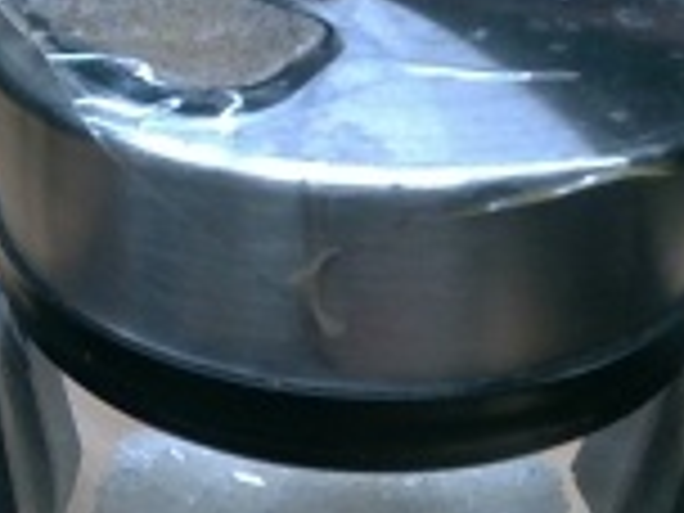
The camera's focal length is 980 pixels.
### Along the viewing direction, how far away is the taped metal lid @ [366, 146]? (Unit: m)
0.06 meters

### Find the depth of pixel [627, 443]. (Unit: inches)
3 inches

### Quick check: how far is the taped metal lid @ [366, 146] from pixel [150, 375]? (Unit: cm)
2 centimeters

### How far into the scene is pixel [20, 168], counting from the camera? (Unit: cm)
6 centimeters

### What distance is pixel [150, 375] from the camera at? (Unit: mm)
61 millimeters

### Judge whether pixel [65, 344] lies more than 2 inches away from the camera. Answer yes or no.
Yes

